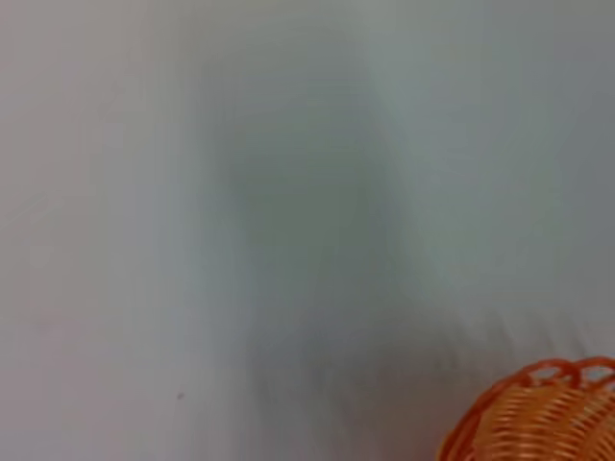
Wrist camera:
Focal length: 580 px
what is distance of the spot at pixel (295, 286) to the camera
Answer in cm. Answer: Maybe 23.6 centimetres.
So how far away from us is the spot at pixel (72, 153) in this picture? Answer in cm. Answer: Its depth is about 21.3 centimetres.
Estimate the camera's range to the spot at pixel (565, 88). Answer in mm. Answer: It's about 378 millimetres away.
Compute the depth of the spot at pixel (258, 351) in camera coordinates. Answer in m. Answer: Roughly 0.218 metres.
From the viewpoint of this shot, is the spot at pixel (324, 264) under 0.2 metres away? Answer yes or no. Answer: No
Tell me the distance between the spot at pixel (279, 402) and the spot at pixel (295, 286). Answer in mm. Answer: They're about 46 millimetres apart.
